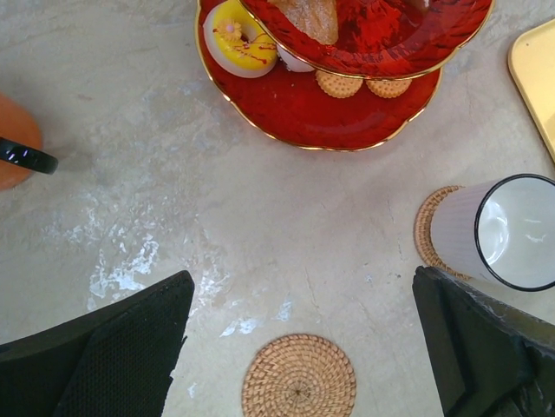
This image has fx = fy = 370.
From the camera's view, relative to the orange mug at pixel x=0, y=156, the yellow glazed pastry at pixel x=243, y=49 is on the right.
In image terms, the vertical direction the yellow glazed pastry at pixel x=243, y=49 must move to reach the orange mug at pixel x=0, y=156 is down.
